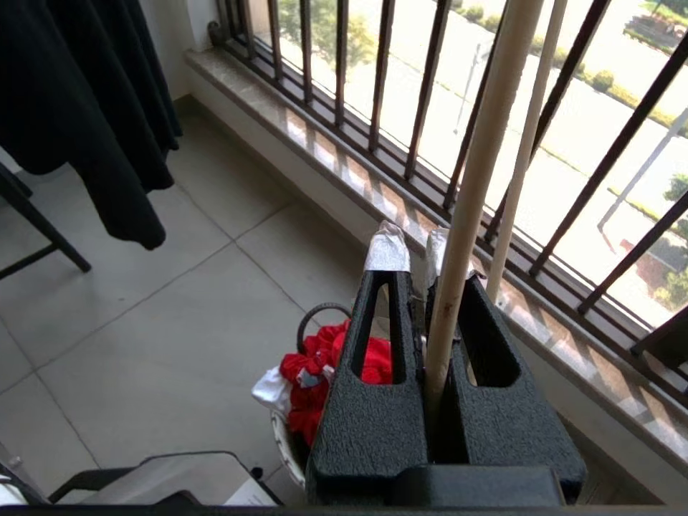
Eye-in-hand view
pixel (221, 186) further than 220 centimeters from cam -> no
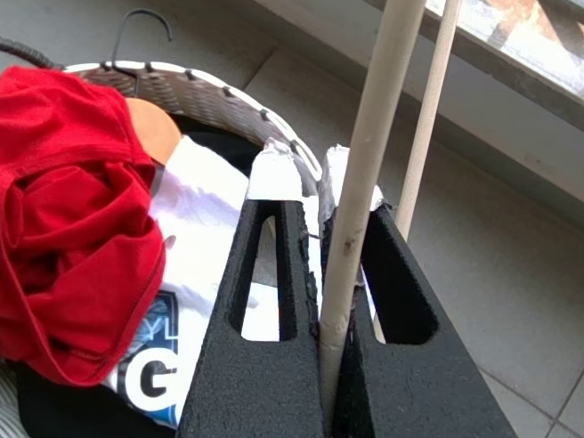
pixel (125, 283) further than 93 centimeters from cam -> no
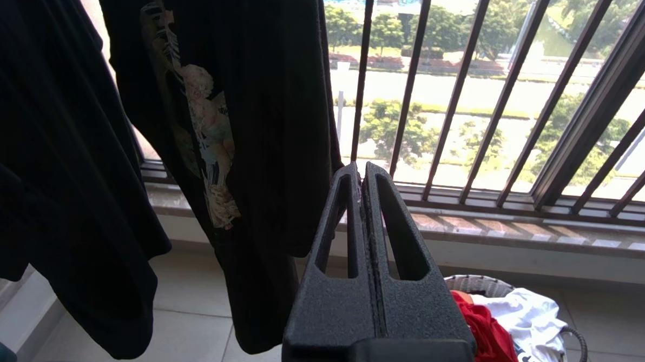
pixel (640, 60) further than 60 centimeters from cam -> yes
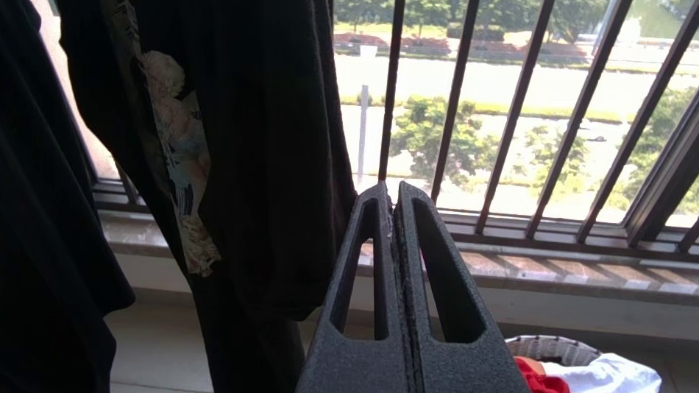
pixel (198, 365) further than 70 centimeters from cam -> yes
